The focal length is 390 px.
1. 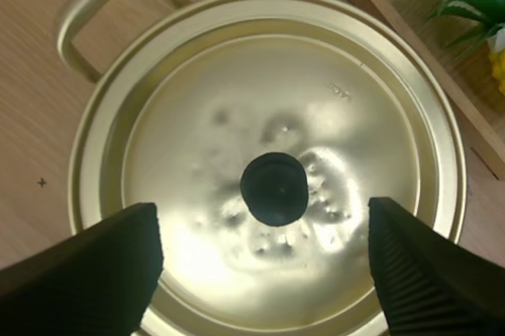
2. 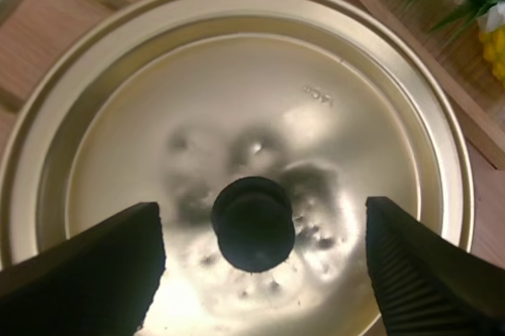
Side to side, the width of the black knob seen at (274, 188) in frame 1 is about 1 in.
